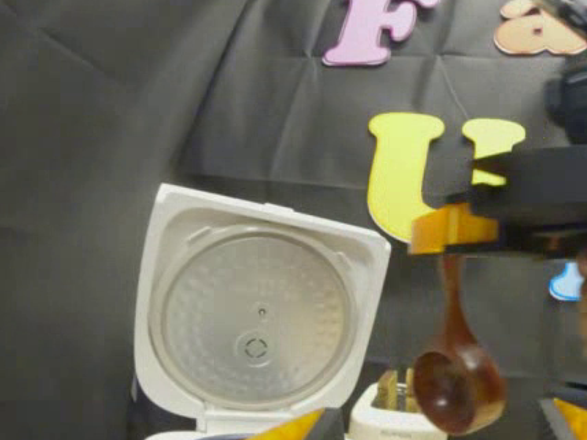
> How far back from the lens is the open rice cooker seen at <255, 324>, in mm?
417
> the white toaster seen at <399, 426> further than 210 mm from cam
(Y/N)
Y
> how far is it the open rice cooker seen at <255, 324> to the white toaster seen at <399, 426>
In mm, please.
276
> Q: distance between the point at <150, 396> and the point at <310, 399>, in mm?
176
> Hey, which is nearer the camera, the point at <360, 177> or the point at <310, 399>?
point at <310, 399>
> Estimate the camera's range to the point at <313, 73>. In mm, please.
1127
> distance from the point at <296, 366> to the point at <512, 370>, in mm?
566
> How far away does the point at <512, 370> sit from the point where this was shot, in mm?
759
